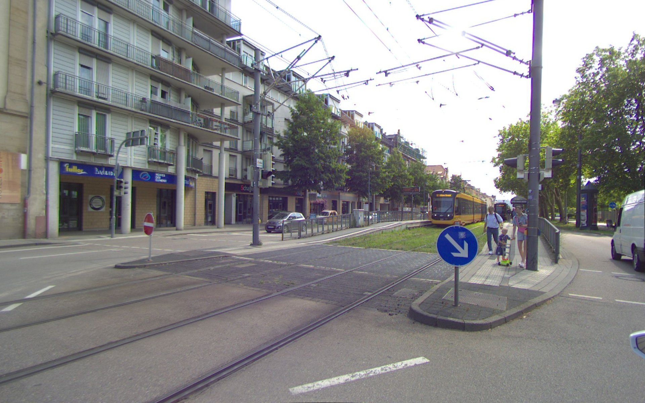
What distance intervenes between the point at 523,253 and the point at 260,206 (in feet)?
97.3

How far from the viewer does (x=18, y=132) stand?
1536cm

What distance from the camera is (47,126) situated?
1655 cm

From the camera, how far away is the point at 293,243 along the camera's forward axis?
14245mm

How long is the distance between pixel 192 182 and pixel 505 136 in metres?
51.2

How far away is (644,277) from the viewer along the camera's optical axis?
323 inches

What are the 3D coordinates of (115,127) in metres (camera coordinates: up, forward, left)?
(4.31, 19.31, 12.25)

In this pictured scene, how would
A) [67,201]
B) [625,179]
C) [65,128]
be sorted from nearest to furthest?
[65,128] < [67,201] < [625,179]

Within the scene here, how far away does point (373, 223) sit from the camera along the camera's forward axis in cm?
2472

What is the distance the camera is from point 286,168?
4077cm

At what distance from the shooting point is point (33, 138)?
15.8 metres

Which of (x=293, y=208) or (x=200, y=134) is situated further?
(x=293, y=208)

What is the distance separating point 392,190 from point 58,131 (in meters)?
53.2

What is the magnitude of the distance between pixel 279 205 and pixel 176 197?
17460 mm

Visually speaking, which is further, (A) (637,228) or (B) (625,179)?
(B) (625,179)

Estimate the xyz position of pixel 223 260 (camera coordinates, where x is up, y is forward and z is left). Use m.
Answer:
(-1.62, 9.79, 3.01)

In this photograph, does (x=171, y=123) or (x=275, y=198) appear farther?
(x=275, y=198)

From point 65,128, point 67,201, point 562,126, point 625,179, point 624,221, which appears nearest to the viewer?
point 624,221

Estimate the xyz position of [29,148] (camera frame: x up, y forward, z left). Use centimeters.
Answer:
(250, 1567, 1398)

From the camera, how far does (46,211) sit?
53.7ft

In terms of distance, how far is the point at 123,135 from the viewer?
1975 cm

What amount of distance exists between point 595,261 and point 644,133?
3673 centimetres

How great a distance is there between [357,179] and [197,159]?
90.3 feet
